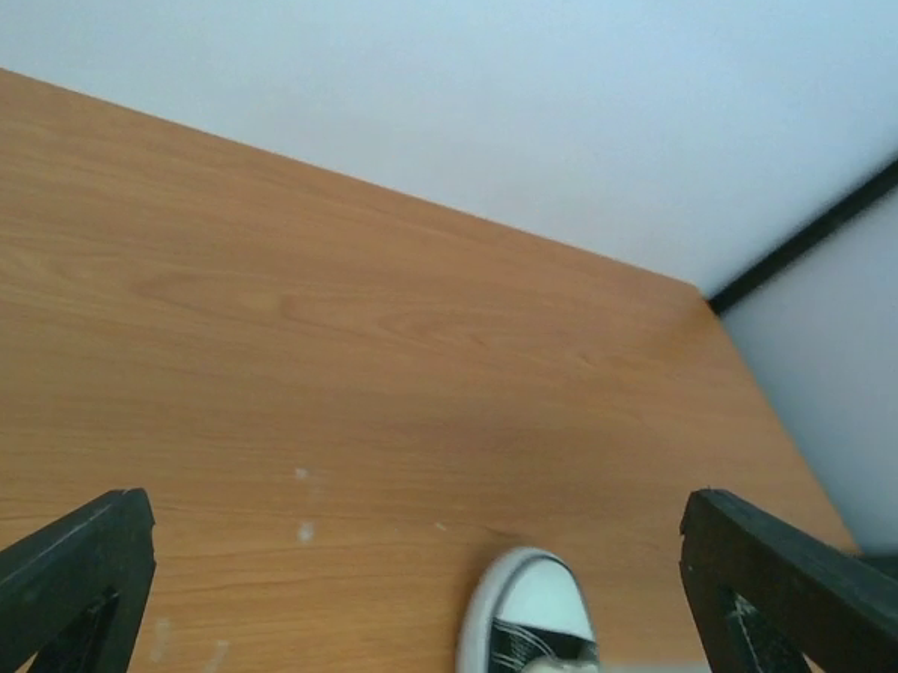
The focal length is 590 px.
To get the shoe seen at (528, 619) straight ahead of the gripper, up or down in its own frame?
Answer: down
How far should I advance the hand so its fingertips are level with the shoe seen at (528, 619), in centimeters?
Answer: 17.4 centimeters
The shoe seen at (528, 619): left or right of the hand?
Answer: right
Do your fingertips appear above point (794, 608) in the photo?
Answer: yes
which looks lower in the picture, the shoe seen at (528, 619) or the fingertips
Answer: the shoe seen at (528, 619)
